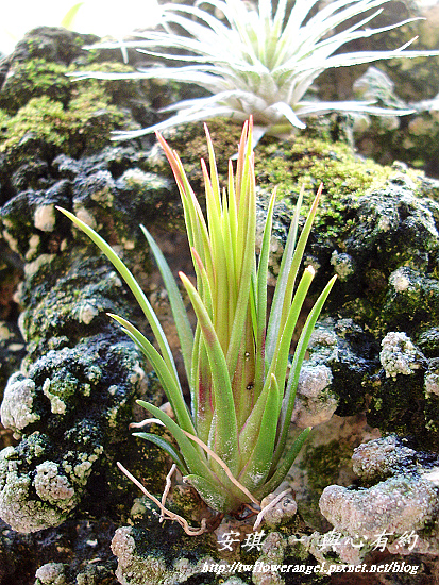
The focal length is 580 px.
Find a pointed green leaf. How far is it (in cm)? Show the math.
Location: (174, 304)
Edge pixels: (142, 226), (189, 381)
Apparent span = √((189 − 142)² + (381 − 226)²) = 162 px
Actual span ≈ 3.8 cm
Depth = focal length × actual span ÷ apparent span = 580 × 3.8 ÷ 162 = 13.6 cm
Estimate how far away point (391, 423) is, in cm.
12.5
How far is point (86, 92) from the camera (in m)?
0.187
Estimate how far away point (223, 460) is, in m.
0.117
